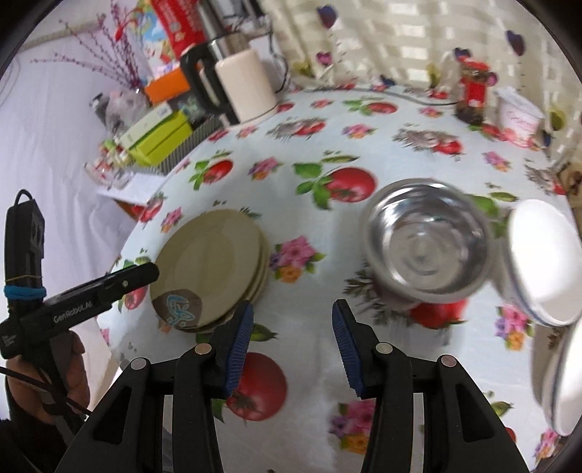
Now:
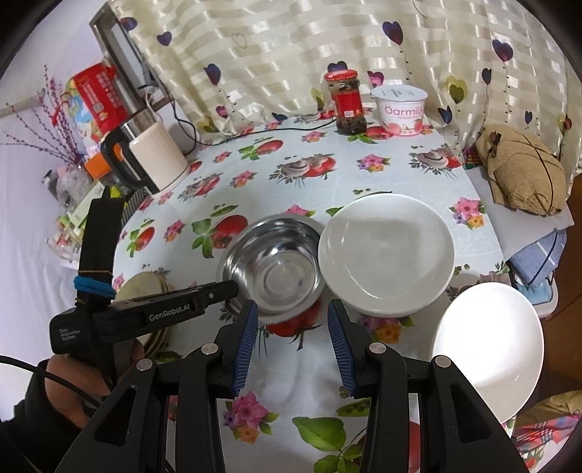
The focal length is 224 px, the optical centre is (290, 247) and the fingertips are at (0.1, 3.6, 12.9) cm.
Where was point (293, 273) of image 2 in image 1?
[439, 252]
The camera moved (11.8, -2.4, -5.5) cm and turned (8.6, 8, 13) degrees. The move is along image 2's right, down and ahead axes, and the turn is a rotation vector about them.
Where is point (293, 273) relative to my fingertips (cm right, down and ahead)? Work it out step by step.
Same point in image 1: (439, 252)
Lens distortion: too large to triangulate
Depth ≈ 24.6 cm
Right of the camera = (x - centre x) × depth / focal length = (293 - 290) × 24.6 / 224 = 0.3 cm
Down from the camera = (y - centre y) × depth / focal length = (273 - 247) × 24.6 / 224 = 2.9 cm
From the fingertips = (right, down, depth) - fingertips = (0.3, 2.9, 24.6) - (0.1, 3.6, 12.9) = (0.2, -0.7, 11.7) cm
Between the fingers? no
